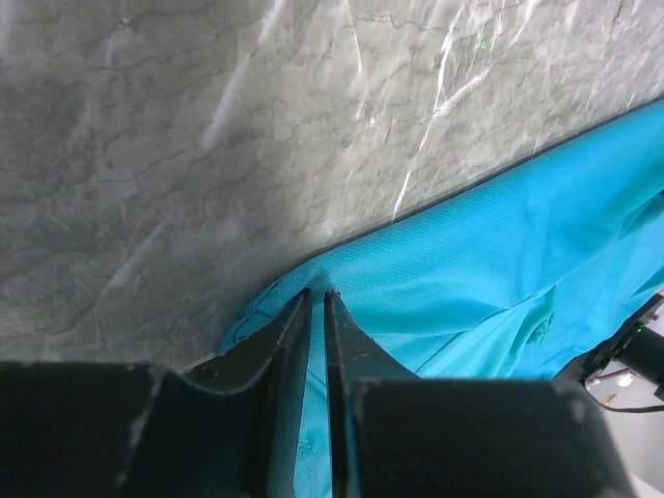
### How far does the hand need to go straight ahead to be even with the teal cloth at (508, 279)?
5.4 cm

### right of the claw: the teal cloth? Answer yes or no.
Yes

